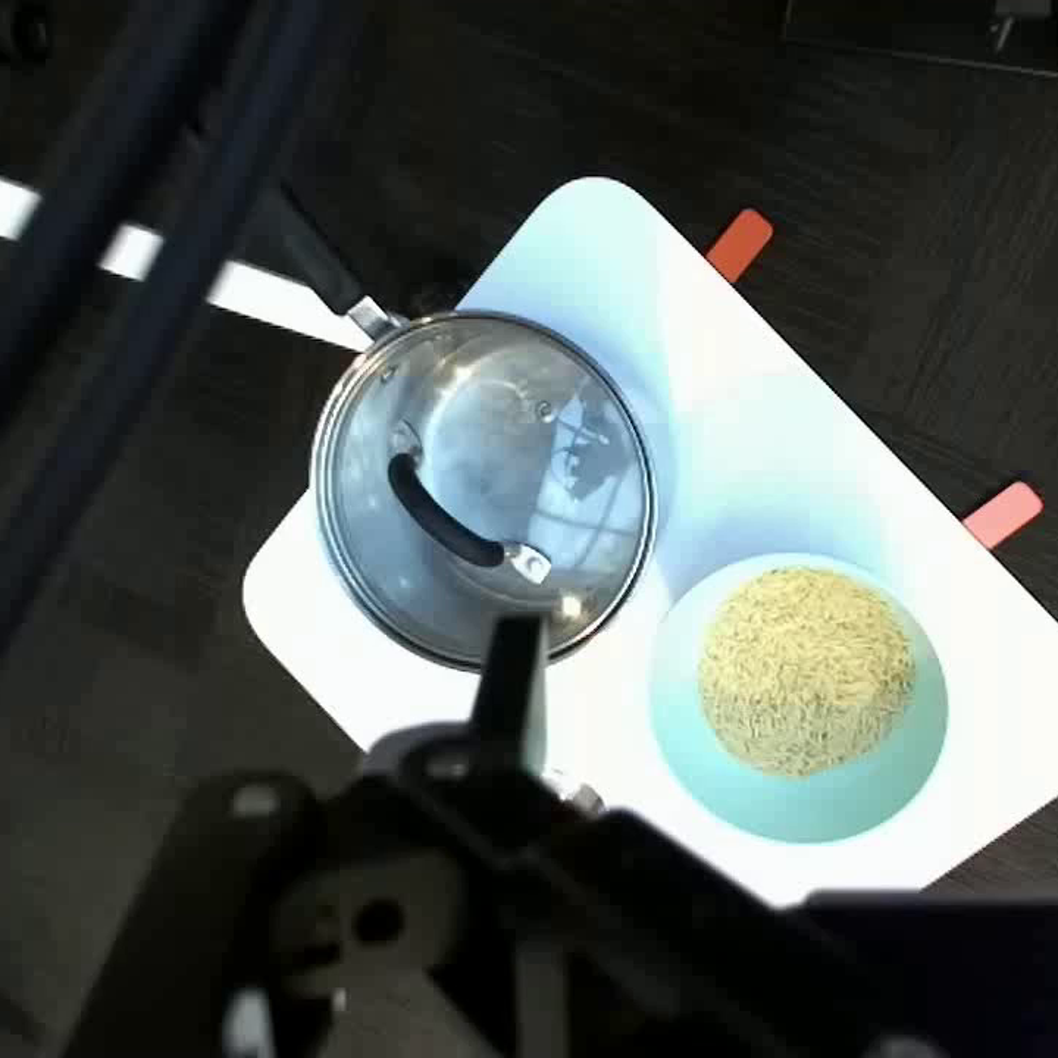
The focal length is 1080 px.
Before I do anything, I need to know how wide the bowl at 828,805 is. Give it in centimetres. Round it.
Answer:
15 centimetres
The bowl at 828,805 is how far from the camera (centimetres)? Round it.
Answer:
54 centimetres
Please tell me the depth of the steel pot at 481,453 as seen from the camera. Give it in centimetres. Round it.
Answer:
57 centimetres
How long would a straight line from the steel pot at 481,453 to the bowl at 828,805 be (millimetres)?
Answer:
254 millimetres
